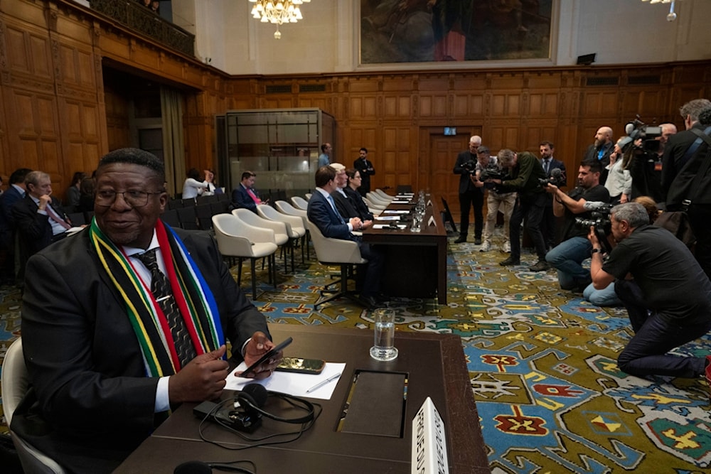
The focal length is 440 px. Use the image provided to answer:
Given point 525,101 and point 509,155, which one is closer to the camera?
point 509,155

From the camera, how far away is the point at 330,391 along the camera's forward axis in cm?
128

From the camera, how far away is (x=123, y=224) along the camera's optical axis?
55.4 inches

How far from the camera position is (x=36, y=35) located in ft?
22.8

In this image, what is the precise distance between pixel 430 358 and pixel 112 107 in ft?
41.6

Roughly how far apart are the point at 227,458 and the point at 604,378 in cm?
283

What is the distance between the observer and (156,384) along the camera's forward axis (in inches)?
48.3

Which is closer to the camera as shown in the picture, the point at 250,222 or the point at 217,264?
the point at 217,264

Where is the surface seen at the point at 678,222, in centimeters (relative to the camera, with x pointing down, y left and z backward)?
(-12, -266, -367)

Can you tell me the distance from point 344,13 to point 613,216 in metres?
11.3

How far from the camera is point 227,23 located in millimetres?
12688

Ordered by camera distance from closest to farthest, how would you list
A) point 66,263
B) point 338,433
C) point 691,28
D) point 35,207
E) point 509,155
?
point 338,433 < point 66,263 < point 35,207 < point 509,155 < point 691,28

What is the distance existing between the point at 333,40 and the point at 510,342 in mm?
11277

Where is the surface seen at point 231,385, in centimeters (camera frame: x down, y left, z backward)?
(44, 37, -133)

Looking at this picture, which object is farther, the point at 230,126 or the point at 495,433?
the point at 230,126

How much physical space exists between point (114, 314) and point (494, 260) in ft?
19.8

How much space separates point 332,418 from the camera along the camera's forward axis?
3.75ft

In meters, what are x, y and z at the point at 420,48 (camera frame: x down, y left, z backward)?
(-5.26, -1.82, -12.41)

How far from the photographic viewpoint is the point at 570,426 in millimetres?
2439

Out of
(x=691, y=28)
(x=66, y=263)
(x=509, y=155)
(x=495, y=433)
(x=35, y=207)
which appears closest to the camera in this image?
(x=66, y=263)

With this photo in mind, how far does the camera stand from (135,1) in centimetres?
904

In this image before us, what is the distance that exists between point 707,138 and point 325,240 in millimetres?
3284

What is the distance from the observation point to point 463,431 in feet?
3.62
